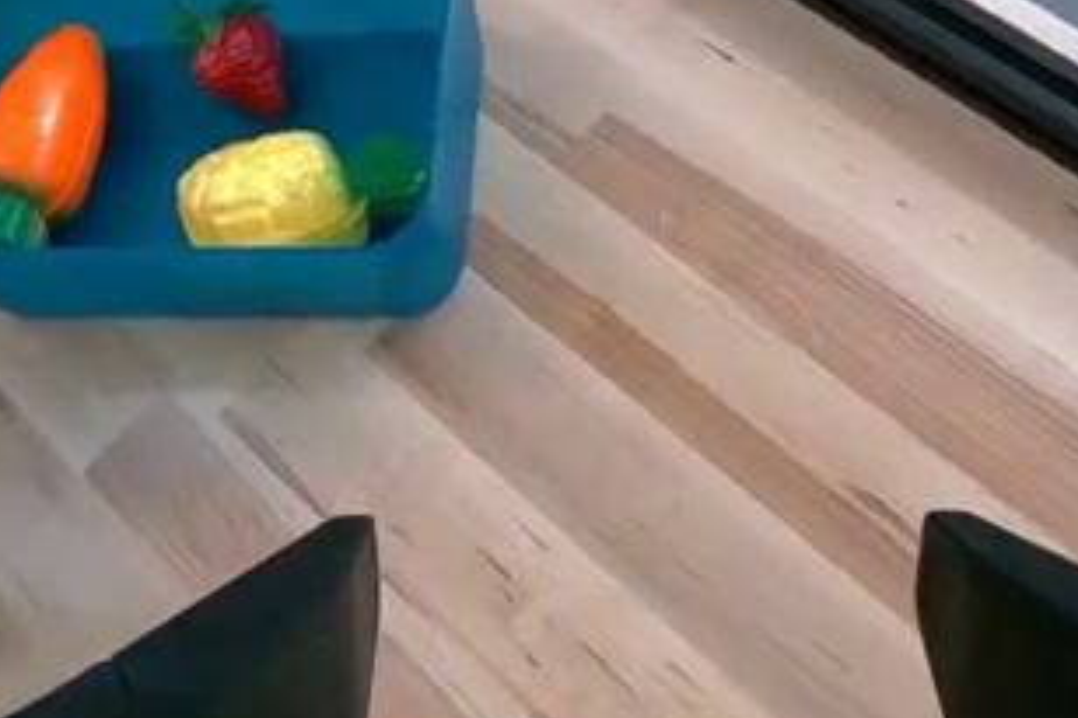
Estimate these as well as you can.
In image coordinates, is the small strawberry located at (x=239, y=43) located right or left of the carrot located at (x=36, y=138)? Format: JSON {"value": "right"}
If the fingers spread to 2 cm, is the small strawberry located at (x=239, y=43) narrow enough for them? Format: JSON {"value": false}
